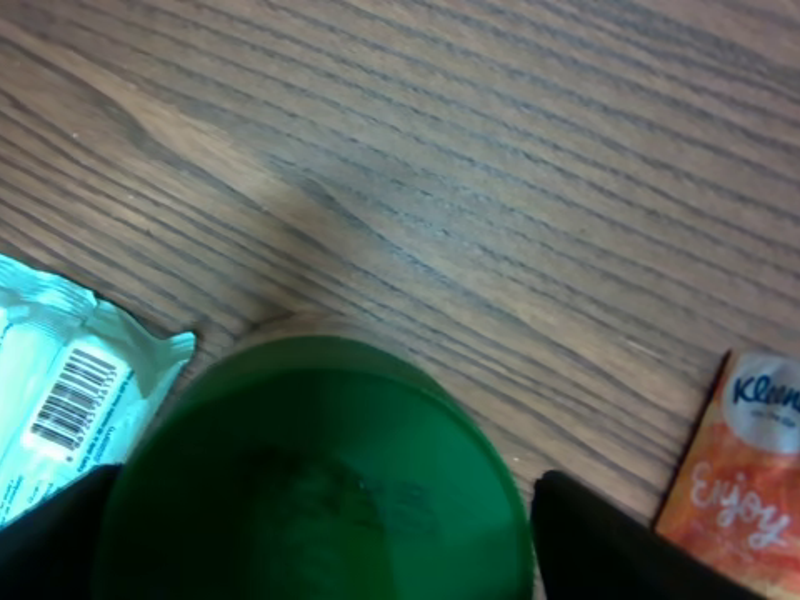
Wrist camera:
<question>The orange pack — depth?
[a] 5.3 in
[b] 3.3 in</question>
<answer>a</answer>
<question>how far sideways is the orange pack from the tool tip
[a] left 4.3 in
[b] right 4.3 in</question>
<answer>b</answer>
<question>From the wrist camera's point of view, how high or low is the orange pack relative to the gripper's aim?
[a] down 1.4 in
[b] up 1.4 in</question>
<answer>a</answer>
